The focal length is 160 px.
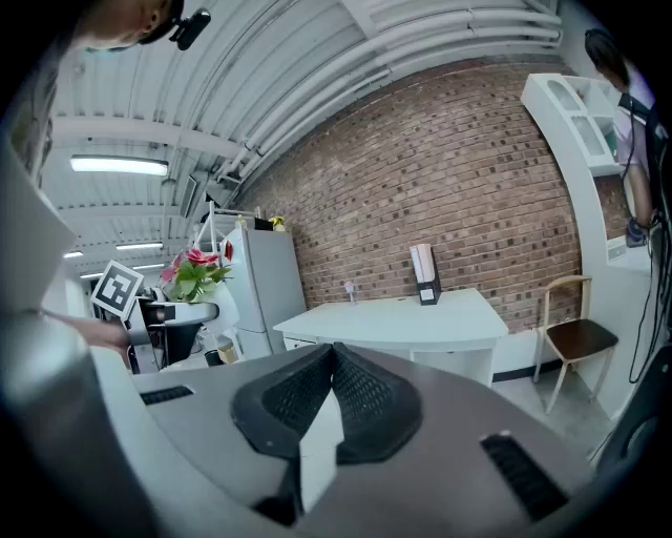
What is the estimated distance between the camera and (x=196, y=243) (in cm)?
198.8

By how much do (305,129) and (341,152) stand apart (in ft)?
2.20

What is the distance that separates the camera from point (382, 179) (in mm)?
1096

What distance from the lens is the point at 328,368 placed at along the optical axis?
9.7cm

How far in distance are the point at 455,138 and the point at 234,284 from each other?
2073 mm

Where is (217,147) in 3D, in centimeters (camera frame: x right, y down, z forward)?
(-150.4, -151.1, 144.2)

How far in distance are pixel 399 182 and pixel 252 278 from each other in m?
1.33

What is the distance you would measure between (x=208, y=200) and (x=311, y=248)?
186.1 centimetres

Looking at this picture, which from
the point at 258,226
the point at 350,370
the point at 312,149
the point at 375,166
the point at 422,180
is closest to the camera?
the point at 350,370

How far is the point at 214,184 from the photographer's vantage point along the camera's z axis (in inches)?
74.54

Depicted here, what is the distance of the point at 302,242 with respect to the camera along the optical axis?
1.61 metres

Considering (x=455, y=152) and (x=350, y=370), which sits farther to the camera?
(x=455, y=152)

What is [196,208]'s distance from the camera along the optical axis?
217.9cm

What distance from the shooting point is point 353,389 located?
77 millimetres

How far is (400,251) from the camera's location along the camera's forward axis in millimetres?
1089

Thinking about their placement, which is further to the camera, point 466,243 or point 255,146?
point 255,146

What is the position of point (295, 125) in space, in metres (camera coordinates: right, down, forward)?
(-0.429, -1.479, 1.308)
